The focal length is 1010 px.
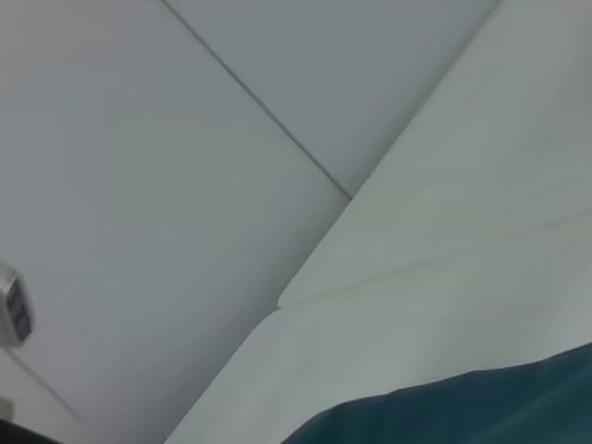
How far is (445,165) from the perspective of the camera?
1.01 meters

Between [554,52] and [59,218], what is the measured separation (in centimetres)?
53.1

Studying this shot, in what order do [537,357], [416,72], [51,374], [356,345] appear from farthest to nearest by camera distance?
[416,72], [51,374], [356,345], [537,357]

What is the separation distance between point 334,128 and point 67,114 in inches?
12.82

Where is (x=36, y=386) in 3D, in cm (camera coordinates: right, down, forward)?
(-25.7, 16.3, 100.8)

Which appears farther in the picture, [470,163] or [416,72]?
[416,72]

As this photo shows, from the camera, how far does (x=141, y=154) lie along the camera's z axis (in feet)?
3.62

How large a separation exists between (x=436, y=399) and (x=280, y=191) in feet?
1.91

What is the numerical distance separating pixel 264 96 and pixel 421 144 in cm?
19.7

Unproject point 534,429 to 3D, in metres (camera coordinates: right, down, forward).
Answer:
(0.118, 0.104, 0.514)

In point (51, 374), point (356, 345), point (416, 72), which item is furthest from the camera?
point (416, 72)

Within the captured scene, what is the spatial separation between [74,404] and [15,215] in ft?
0.66

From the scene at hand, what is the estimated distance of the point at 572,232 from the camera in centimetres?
68.7

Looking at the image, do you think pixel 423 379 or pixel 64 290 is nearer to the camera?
pixel 423 379

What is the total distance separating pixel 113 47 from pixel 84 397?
1.243 ft

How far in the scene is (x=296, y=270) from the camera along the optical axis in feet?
3.83

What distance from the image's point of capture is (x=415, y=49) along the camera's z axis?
129.8cm

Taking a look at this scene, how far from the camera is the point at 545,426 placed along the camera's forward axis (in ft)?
1.68

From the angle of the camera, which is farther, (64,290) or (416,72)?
(416,72)

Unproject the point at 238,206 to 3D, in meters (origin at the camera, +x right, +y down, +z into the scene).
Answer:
(-0.065, -0.017, 1.146)

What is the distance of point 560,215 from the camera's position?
0.72 metres

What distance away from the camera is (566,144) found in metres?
0.81

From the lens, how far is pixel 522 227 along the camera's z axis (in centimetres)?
75.7
